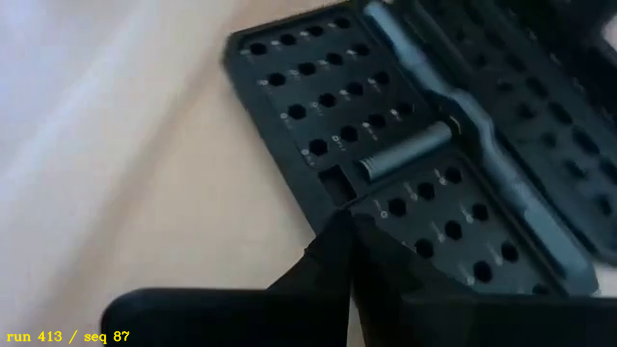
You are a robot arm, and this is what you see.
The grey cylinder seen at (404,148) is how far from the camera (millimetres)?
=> Around 126 millimeters.
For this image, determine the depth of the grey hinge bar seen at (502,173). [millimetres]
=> I'd estimate 127 millimeters.
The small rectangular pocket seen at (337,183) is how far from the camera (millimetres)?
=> Depth: 124 millimeters.
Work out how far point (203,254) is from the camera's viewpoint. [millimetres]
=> The camera is 112 millimeters from point (203,254).
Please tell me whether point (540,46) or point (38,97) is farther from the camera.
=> It would be point (540,46).
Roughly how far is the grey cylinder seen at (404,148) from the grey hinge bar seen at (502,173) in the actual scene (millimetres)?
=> Just about 42 millimeters.
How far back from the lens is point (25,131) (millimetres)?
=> That's 117 millimeters.
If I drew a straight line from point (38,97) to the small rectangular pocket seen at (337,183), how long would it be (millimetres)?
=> Straight line: 124 millimeters.
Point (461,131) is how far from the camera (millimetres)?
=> Maybe 135 millimeters.
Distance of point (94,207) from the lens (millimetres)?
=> 112 millimeters from the camera.
